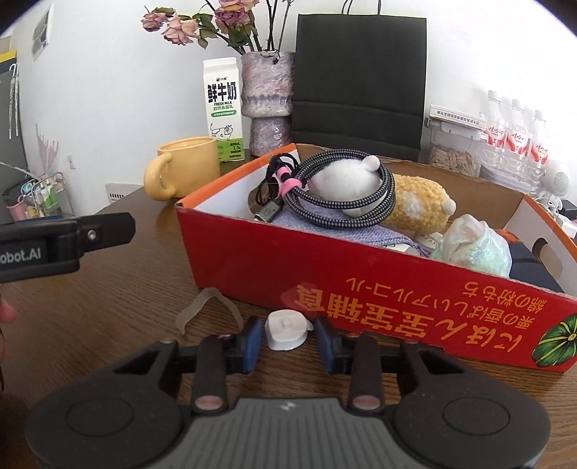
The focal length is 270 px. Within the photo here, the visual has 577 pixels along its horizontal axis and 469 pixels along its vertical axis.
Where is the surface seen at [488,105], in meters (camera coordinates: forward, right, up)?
(0.372, 0.416, 0.325)

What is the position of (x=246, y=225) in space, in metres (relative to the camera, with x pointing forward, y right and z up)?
(0.147, -0.024, 0.020)

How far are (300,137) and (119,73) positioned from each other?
2.677 feet

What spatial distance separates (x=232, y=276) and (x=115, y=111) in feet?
3.462

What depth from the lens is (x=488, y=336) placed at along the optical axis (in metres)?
0.126

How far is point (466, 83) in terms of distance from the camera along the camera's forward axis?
1.258ft

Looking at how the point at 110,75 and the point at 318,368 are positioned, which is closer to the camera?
the point at 318,368

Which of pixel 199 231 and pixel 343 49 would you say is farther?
pixel 343 49

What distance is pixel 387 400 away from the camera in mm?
124

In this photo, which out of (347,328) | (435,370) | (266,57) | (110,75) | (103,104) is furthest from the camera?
(103,104)

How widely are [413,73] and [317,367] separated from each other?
0.478m

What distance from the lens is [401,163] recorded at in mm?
295

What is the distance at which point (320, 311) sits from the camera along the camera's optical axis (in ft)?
0.546

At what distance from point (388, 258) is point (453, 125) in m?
0.398

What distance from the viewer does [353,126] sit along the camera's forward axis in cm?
44.9

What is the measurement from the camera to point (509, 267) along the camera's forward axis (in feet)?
0.424

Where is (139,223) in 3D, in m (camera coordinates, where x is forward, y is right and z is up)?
(0.308, -0.195, 0.048)

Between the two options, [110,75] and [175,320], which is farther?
[110,75]

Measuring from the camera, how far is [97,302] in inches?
7.44

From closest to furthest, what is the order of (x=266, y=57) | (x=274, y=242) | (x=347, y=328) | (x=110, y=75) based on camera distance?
(x=274, y=242)
(x=347, y=328)
(x=266, y=57)
(x=110, y=75)

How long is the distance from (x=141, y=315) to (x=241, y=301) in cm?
8.1

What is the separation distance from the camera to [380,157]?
11.99 inches

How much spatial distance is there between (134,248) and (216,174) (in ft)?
0.613
